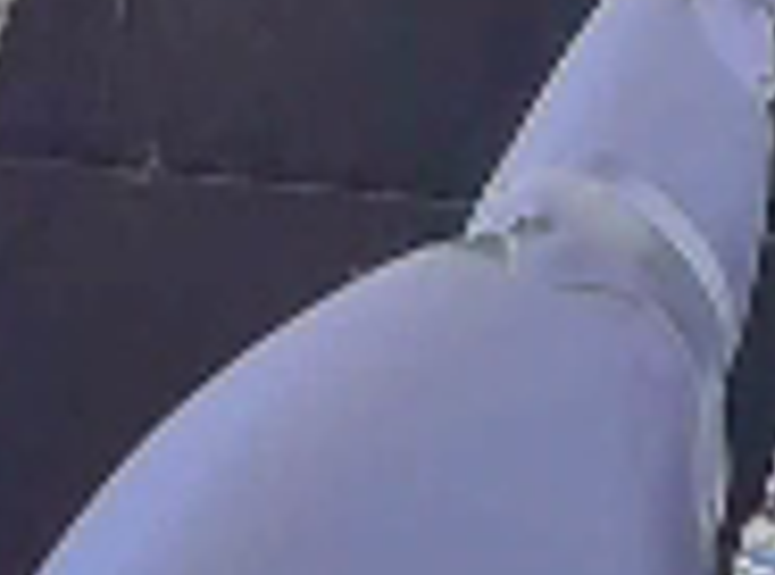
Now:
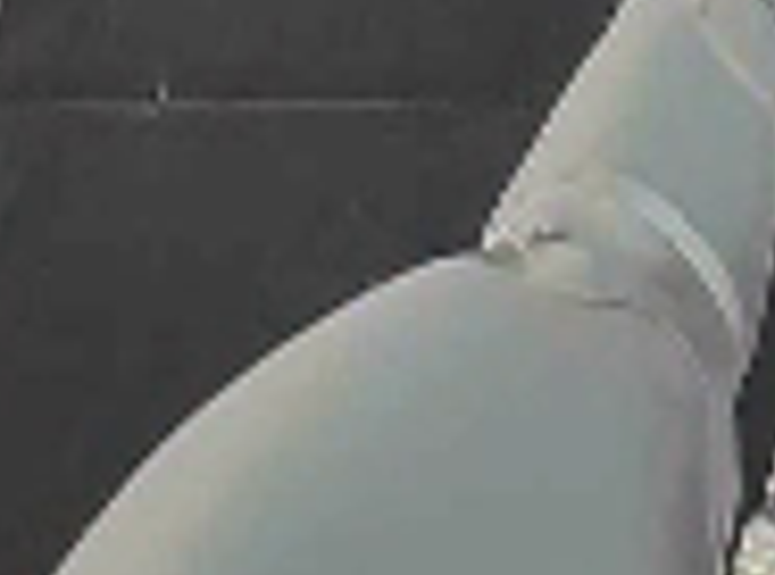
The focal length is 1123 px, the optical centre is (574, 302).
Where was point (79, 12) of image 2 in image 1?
[75, 70]
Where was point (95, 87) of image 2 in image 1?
[87, 149]
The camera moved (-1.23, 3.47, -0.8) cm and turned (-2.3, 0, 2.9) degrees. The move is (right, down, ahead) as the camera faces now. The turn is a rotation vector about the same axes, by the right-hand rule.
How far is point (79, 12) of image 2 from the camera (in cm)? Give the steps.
In image 1: (75, 70)
Lens distortion: too large to triangulate
Estimated depth: about 113.6 cm
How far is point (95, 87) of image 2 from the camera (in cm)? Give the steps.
In image 1: (87, 149)
Lens distortion: too large to triangulate
Estimated depth: about 108.0 cm
